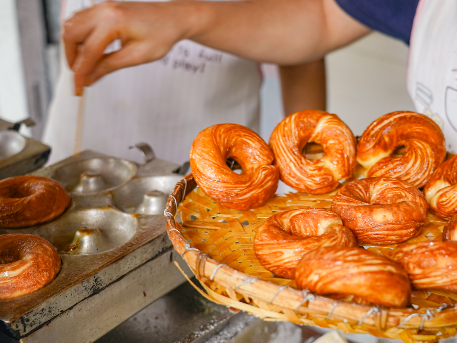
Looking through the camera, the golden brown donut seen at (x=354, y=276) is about 59cm away.
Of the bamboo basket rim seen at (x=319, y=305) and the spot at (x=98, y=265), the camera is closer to the bamboo basket rim seen at (x=319, y=305).
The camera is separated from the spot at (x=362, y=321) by 57cm.
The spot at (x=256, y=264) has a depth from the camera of 66cm.
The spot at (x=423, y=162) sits 75cm from the camera.
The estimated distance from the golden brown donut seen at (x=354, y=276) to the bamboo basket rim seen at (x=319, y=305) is 4cm.
